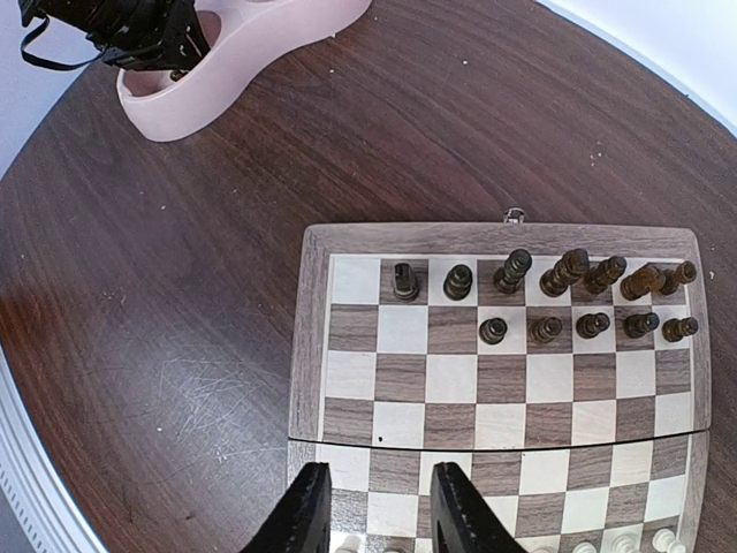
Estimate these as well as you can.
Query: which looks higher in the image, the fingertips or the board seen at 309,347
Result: the board seen at 309,347
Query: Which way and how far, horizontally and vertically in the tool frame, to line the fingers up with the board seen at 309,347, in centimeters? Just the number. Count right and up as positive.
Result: [-4.3, -5.3]
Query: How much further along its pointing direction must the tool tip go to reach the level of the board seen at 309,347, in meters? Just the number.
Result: 0.141
